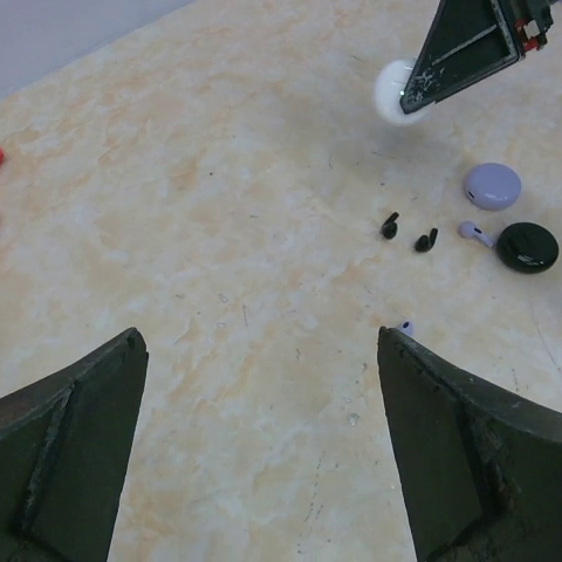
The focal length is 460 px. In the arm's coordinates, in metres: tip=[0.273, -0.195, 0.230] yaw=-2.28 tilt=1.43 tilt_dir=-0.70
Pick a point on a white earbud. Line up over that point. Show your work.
White earbud: pixel (468, 231)
Where the gripper would land: (285, 465)
Gap right in the image ≈ 0.170 m
Gap up in the image ≈ 0.195 m
Image right, in the arm's axes = (cos(yaw), sin(yaw)) = (cos(-2.28), sin(-2.28)) = (-0.651, -0.759)
Image up, in the arm's axes = (-sin(yaw), cos(yaw)) = (0.759, -0.651)
Move = gap right · image right + gap up · image up = 0.170 · (-0.651, -0.759) + 0.195 · (0.759, -0.651) = (0.037, -0.256) m
Goal = tip + move = (0.273, -0.195) + (0.037, -0.256) = (0.310, -0.451) m
Distance to move = √(0.037² + (-0.256)²) = 0.259 m
Lined up to begin with (within 0.02 m)? 0.259 ≥ 0.02, so no
